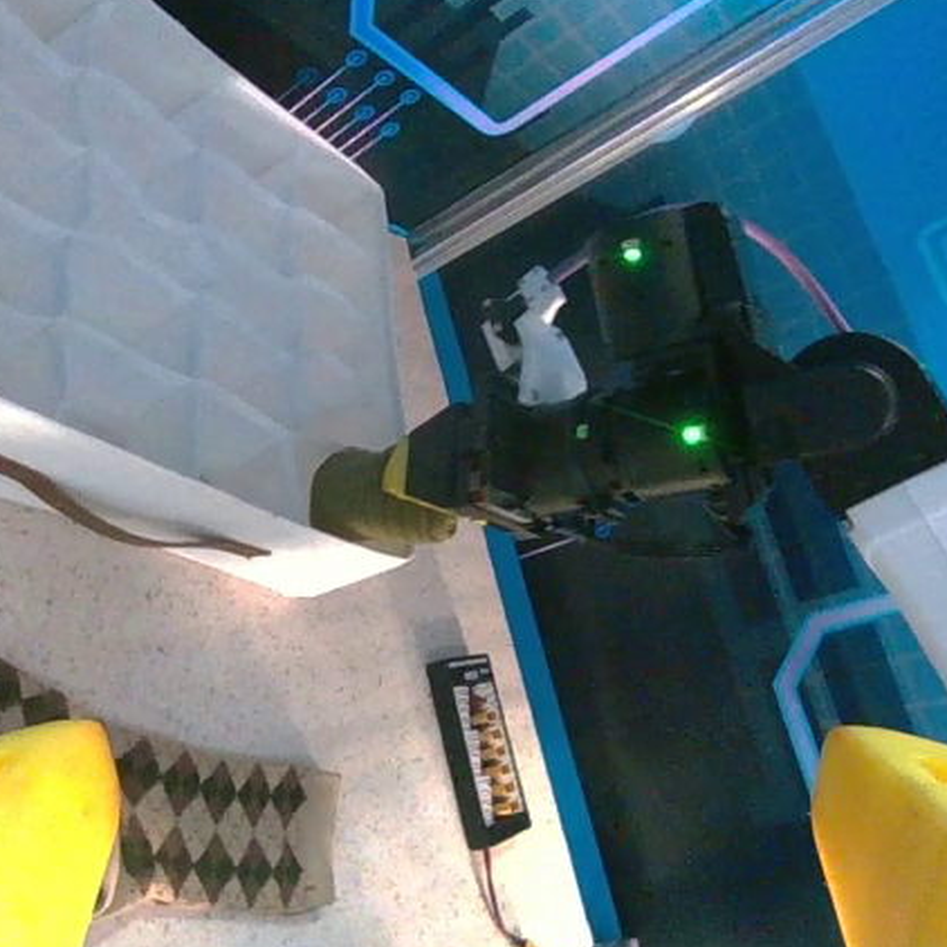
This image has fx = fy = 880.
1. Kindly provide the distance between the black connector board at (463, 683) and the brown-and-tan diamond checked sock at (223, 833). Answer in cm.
Somewhere around 25.5 cm.
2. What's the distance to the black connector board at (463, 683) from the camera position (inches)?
Roughly 27.3 in.
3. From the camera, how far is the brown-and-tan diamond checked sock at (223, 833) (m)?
Its depth is about 0.481 m.
